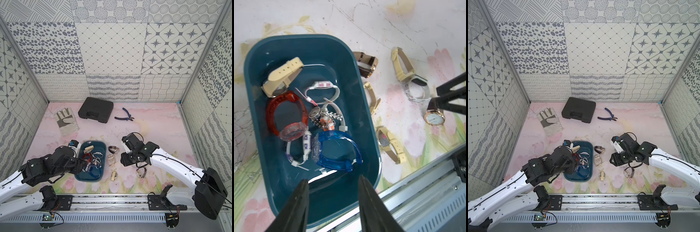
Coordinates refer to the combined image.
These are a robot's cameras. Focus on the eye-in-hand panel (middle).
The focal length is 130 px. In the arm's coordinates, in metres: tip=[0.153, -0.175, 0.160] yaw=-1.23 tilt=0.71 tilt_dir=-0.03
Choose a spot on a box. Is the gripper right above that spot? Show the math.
Box: at (272, 156)
Where the gripper would land: (309, 158)
Offset right in the image ~ -0.059 m
Offset up in the image ~ 0.008 m
Image right, in the arm's axes = (cos(yaw), sin(yaw)) = (cos(-1.23), sin(-1.23)) = (0.334, -0.942)
Image up, in the arm's axes = (-sin(yaw), cos(yaw)) = (0.942, 0.334)
Move = offset right * image right + offset up * image up = -0.059 * (0.334, -0.942) + 0.008 * (0.942, 0.334) = (-0.012, 0.058) m
New position = tip + move = (0.153, -0.175) + (-0.012, 0.058) = (0.141, -0.117) m
Length of the move = sqrt((-0.012)**2 + 0.058**2) = 0.059 m
Lined up (within 0.02 m)? 0.059 >= 0.02, so no
